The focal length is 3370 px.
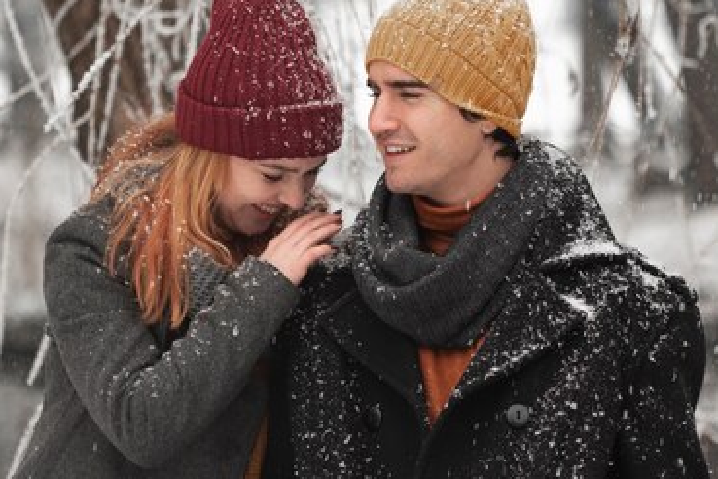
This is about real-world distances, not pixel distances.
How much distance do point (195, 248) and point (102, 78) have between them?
2.78 metres

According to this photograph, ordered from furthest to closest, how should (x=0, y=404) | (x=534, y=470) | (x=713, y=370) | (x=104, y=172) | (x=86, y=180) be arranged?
1. (x=0, y=404)
2. (x=713, y=370)
3. (x=86, y=180)
4. (x=104, y=172)
5. (x=534, y=470)

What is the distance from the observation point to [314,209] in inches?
170

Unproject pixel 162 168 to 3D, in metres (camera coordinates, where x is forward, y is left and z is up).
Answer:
(4.24, 0.25, 0.09)

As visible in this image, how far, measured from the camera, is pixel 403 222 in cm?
396

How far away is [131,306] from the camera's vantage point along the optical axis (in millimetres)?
4031

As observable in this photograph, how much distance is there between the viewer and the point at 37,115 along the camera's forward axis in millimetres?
11547

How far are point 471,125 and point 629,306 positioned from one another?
0.96 feet

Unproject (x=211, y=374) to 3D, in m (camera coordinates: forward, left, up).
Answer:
(3.82, 0.17, -0.15)

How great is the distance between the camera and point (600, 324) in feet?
12.4

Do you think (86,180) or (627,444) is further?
(86,180)

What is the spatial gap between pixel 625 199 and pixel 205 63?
15.2 ft

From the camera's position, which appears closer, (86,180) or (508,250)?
(508,250)

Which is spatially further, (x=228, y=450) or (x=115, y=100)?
(x=115, y=100)

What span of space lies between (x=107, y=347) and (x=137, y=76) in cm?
266

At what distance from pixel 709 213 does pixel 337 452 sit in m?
5.80

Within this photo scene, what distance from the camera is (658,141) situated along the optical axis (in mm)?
8353

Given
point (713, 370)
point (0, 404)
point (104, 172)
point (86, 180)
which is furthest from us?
point (0, 404)

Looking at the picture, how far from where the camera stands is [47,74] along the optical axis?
23.4 feet

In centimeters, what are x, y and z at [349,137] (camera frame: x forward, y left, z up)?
(587, 2, 18)

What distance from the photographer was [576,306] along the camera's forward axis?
3766 mm

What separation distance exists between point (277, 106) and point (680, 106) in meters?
5.50

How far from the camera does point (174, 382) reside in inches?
150
